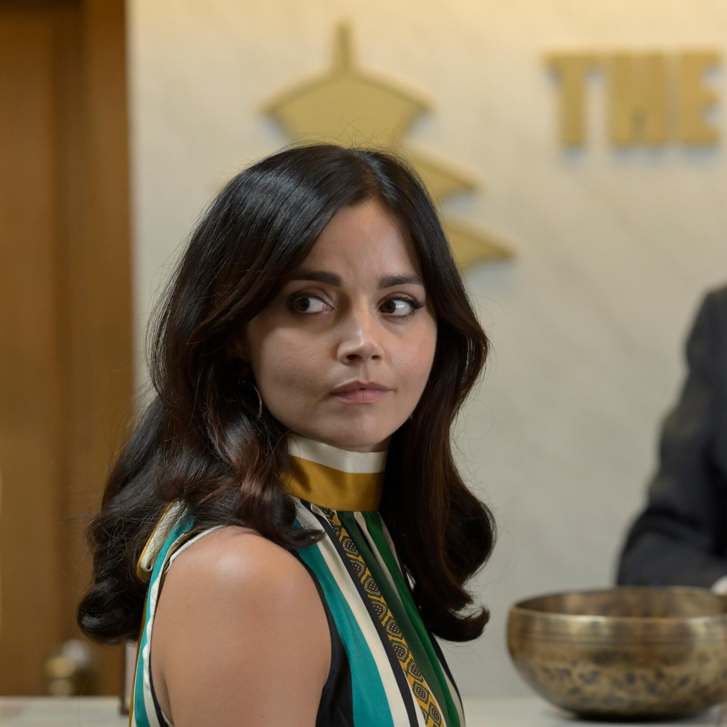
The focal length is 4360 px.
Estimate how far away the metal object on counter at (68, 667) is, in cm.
425.0
